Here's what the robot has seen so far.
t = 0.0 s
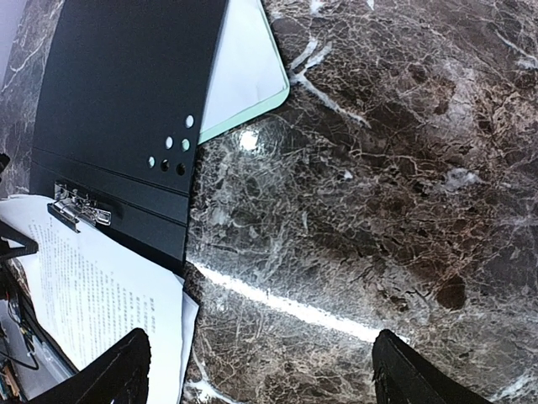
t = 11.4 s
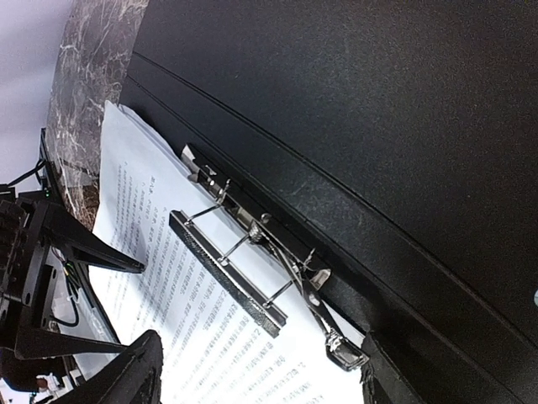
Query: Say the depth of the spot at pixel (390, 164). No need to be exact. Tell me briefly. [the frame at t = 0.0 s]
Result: Roughly 125 mm.
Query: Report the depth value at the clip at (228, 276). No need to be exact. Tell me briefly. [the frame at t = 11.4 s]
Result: I'd estimate 105 mm.
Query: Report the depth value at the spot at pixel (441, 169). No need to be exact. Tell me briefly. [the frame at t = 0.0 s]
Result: That's 114 mm.
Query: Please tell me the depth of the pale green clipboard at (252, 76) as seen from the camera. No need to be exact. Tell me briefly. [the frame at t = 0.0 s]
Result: 149 mm.
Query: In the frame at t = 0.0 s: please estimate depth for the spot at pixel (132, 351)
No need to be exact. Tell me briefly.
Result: Looks like 79 mm.
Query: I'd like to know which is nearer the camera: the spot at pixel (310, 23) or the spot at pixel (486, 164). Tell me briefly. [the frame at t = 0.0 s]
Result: It looks like the spot at pixel (486, 164) is nearer.
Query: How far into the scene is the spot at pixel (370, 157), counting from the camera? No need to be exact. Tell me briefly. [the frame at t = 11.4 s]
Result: Roughly 91 mm.
